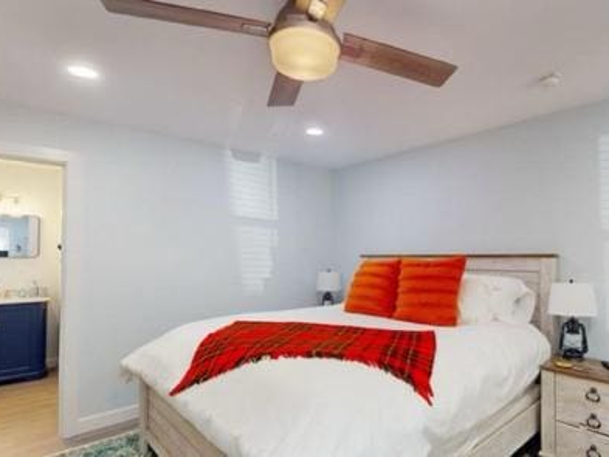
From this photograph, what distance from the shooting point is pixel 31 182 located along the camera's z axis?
5415mm

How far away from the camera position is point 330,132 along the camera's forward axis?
3399 millimetres

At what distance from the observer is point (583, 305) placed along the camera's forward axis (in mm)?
2142

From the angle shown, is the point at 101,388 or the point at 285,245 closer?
the point at 101,388

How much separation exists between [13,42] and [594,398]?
345 cm

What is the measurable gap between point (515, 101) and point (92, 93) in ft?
8.93

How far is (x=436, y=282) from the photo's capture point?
8.89 feet

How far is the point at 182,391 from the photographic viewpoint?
6.38 ft

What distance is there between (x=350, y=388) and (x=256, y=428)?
13.5 inches

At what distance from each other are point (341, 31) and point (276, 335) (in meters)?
1.55

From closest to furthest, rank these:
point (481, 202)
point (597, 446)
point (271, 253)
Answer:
point (597, 446), point (481, 202), point (271, 253)

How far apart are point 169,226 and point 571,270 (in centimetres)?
317

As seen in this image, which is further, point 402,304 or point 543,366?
point 402,304

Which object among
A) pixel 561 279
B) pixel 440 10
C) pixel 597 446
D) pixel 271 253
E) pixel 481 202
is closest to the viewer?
pixel 440 10

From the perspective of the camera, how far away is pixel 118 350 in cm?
347

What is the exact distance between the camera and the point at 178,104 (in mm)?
2965

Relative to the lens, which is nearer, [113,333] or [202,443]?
[202,443]

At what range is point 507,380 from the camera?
6.30 ft

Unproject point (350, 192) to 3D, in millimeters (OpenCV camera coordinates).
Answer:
(551, -405, 4591)

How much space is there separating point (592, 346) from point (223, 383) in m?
2.26

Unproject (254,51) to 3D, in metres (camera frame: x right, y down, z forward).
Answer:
(-0.23, -0.90, 2.15)

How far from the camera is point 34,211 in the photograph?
5.42 metres

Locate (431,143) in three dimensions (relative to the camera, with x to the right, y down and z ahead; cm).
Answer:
(117, -78, 355)
